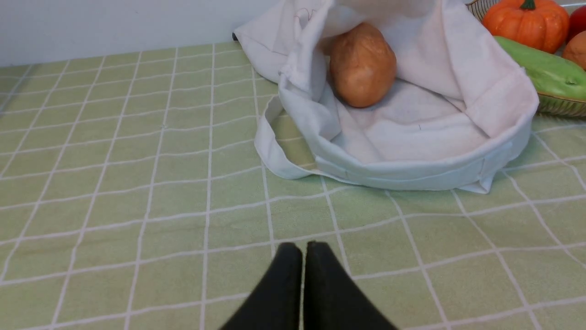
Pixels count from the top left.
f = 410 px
The z-distance from the camera to point x=6, y=122 is 43 cm.
In the real scene, point x=104, y=155 and point x=6, y=122 are separated by 14 cm, point to point.
Point x=558, y=230 lies at roughly 28 cm from the camera.
The camera's distance to point x=29, y=78 comes out to 50 cm.
The camera's distance to point x=91, y=292 comes out to 27 cm.
Measured from the camera, the farther of point x=188, y=60 and point x=354, y=97 is point x=188, y=60.
From where the picture was taken, point x=104, y=155 is about 38 cm away.
